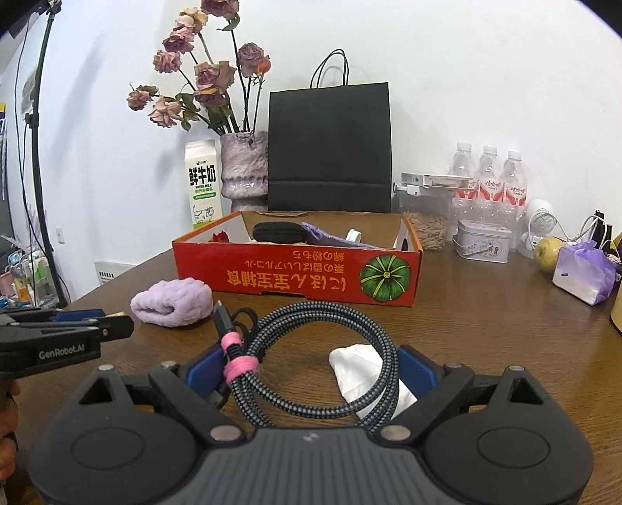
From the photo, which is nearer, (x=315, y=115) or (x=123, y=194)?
(x=315, y=115)

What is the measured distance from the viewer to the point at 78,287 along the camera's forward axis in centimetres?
119.7

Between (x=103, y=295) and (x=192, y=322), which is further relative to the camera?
(x=103, y=295)

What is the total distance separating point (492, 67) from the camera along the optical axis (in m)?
0.417

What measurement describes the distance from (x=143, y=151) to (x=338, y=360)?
3.025 ft

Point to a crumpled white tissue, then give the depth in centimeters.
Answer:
[350, 369], 22.1 centimeters

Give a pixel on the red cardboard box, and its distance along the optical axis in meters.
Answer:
(296, 274), 0.343 meters

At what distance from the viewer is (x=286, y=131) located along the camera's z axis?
529 millimetres

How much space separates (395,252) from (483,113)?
47.4cm

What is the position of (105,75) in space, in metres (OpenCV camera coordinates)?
(-0.799, -0.789, 0.676)

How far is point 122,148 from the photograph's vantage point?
780mm

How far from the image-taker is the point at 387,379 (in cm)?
12.3

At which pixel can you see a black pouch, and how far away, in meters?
[278,231], 0.380 meters

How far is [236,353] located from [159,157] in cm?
87.6

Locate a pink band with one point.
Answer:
[239,365]

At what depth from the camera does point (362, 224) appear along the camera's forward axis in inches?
20.56

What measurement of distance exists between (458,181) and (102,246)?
4.216ft

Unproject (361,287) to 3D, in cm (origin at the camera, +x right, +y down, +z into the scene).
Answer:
(5.6, 0.9, 33.2)

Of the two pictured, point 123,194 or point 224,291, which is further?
point 123,194

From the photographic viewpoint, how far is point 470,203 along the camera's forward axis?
521mm

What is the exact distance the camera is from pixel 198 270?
37.3 cm

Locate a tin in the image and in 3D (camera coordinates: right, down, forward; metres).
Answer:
(482, 239), at (0.315, -0.074, 0.466)

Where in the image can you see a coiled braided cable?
(331, 350)
